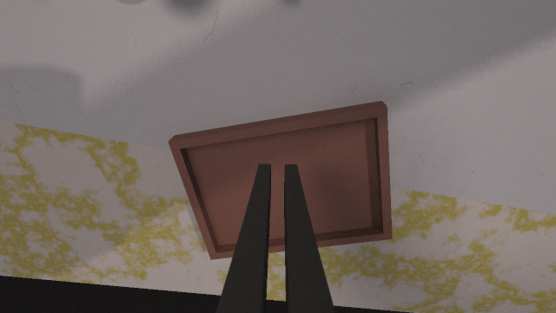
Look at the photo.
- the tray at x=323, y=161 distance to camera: 20 cm
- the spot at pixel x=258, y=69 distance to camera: 18 cm
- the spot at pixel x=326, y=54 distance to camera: 18 cm
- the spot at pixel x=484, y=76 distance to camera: 18 cm
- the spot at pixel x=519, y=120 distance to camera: 19 cm
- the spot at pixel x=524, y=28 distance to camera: 17 cm
